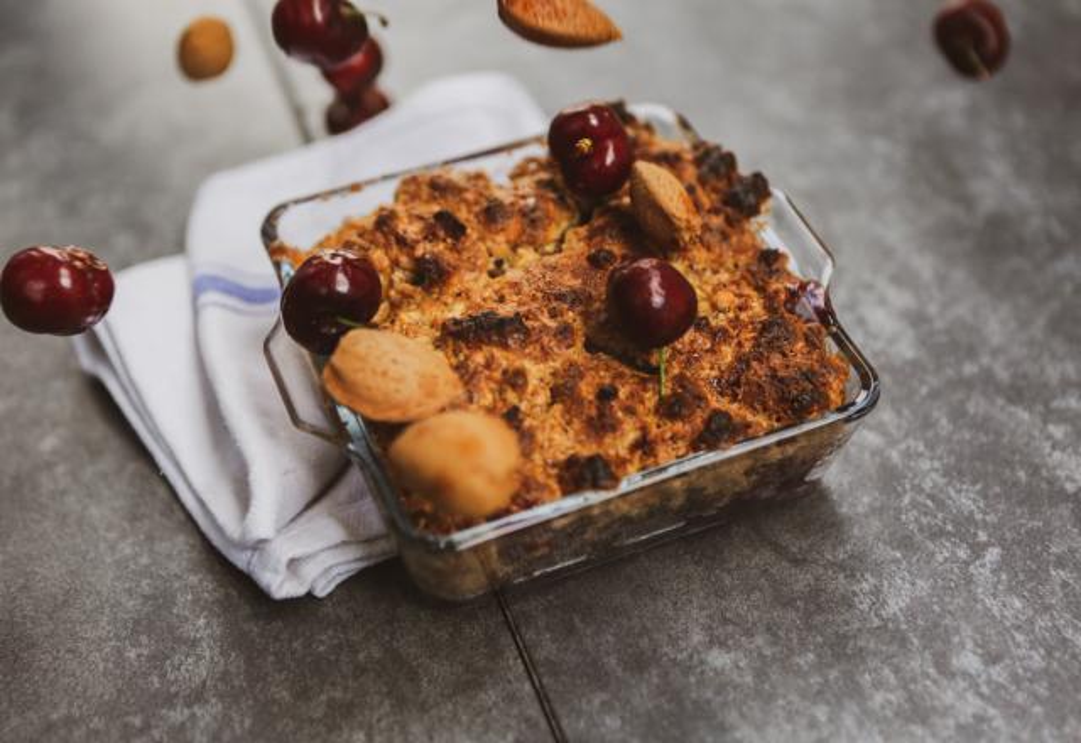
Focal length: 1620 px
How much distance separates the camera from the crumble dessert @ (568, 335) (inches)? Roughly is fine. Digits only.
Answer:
17
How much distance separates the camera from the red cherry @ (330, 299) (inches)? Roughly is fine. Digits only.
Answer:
17
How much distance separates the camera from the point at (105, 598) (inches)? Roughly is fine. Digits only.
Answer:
18
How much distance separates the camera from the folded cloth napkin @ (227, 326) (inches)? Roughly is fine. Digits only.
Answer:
19
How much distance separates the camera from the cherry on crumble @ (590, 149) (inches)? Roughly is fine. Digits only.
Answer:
18
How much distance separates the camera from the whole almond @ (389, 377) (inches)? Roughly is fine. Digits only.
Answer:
16
